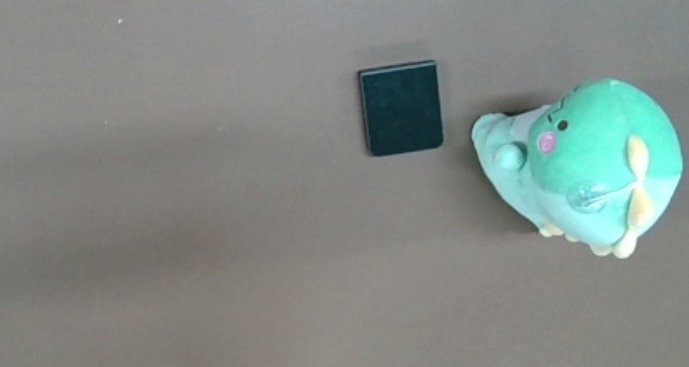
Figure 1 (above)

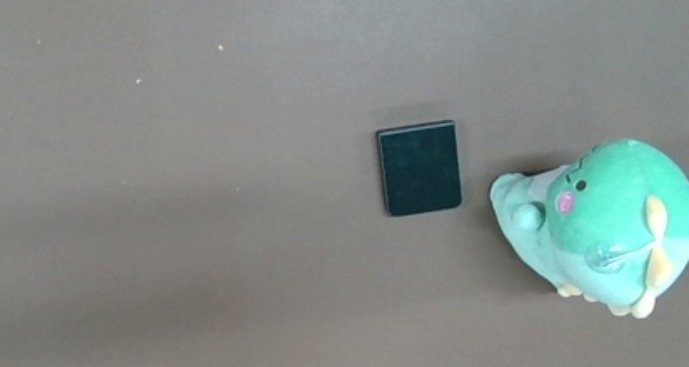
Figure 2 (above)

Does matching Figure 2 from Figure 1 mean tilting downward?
no
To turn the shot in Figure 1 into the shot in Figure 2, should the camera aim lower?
no
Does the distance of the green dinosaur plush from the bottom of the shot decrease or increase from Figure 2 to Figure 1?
increase
